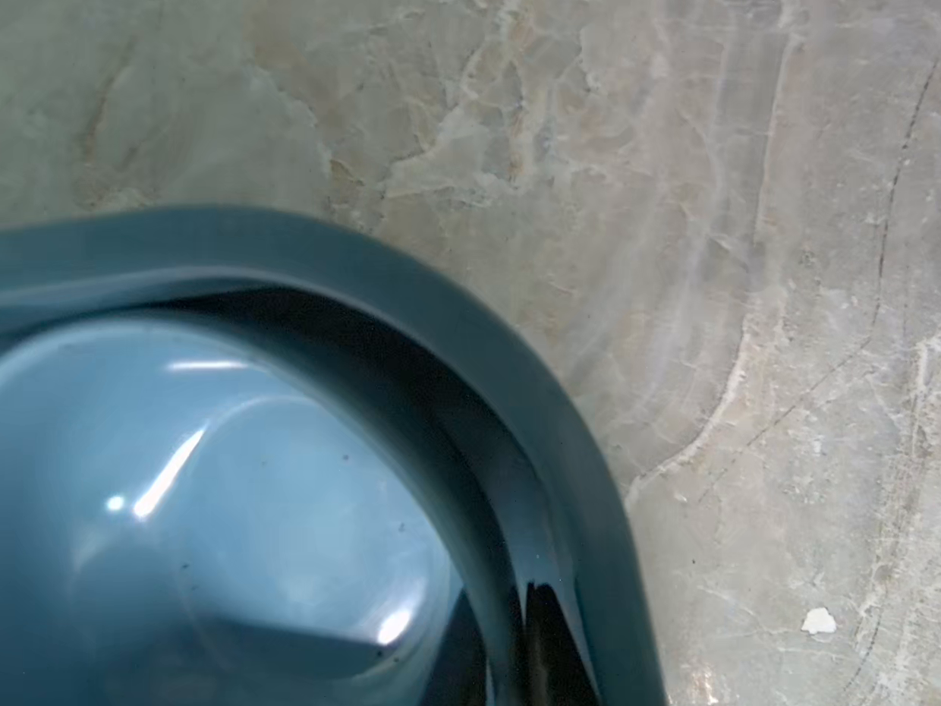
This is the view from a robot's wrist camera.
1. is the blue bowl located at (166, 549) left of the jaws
Yep.
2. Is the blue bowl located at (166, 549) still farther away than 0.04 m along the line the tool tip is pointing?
Nope.
